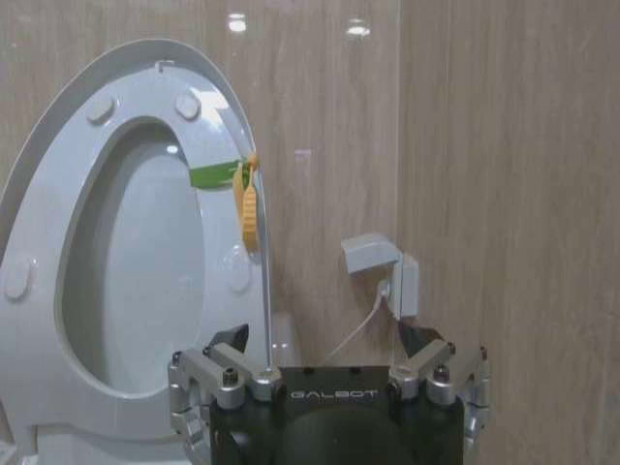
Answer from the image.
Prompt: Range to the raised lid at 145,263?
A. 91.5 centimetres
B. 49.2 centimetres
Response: B.

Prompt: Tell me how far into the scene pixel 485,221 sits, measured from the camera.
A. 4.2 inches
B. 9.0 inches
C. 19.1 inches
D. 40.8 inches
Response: C.

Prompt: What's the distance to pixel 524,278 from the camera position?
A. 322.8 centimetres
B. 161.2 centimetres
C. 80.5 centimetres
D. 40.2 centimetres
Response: D.

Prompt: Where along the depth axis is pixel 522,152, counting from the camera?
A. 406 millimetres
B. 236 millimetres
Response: A.

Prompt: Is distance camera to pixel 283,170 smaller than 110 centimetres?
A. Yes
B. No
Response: A.

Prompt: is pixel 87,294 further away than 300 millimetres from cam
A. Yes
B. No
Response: A.

